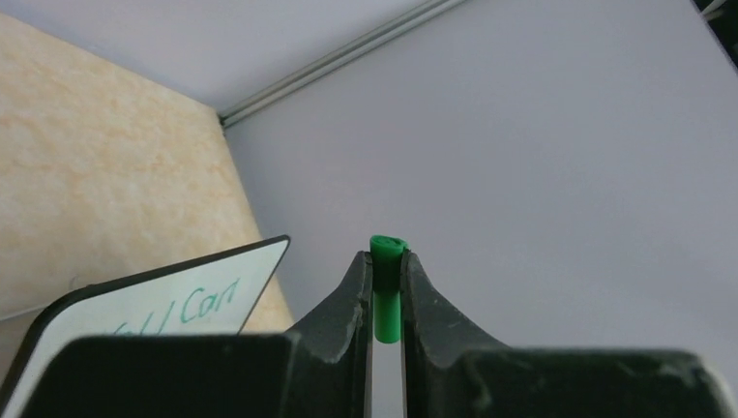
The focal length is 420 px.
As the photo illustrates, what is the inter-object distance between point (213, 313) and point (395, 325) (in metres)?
0.325

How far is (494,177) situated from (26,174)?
0.704m

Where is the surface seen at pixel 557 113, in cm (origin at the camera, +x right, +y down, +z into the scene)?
(36.1, -18.3, 78.0)

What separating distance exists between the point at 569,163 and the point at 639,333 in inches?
13.06

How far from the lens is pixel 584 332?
29.52 inches

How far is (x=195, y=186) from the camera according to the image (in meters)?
0.725

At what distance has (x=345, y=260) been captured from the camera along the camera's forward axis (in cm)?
88.3

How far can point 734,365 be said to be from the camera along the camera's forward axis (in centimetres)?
68.2

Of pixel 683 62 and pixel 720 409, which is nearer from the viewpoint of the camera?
pixel 720 409

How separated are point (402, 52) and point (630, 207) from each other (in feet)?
1.760

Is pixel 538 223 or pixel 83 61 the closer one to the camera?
pixel 83 61

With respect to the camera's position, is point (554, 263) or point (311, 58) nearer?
point (554, 263)

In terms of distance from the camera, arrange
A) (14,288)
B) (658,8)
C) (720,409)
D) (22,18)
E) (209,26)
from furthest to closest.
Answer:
1. (658,8)
2. (209,26)
3. (22,18)
4. (14,288)
5. (720,409)

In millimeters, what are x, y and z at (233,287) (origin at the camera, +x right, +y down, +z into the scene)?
(-138, 80, 432)

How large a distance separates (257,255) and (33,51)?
396 millimetres

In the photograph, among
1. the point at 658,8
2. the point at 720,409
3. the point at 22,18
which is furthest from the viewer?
the point at 658,8

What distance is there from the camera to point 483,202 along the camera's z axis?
0.811m

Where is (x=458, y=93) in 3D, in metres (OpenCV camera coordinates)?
(0.182, -0.234, 0.834)

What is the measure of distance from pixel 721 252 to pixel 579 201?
24.6 centimetres

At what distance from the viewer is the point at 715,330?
69.2cm

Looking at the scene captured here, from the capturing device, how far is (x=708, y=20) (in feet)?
6.957

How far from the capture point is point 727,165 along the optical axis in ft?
2.284

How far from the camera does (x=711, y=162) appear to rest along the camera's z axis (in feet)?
2.308
